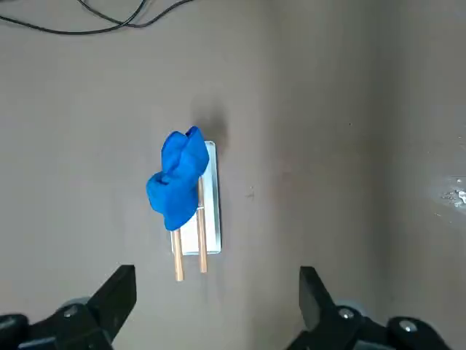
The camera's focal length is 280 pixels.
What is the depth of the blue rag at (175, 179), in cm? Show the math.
Physical size: about 16.1 cm
Edges: (164, 225), (188, 131)
Size in the image = sqrt((188 - 164)^2 + (225 - 131)^2) = 97 px
Depth = focal length * physical size / size in the image = 280 * 16.1 / 97 = 46.5 cm
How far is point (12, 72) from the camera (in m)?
0.589
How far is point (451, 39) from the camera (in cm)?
57.3
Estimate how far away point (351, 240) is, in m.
0.611
